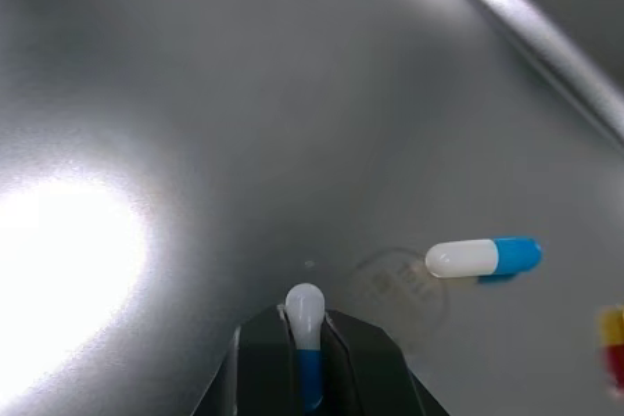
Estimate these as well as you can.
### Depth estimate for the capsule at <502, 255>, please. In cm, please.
From where the picture was taken, the capsule at <502, 255> is about 11.3 centimetres away.

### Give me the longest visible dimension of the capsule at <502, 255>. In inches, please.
At its longest, the capsule at <502, 255> measures roughly 1.0 inches.

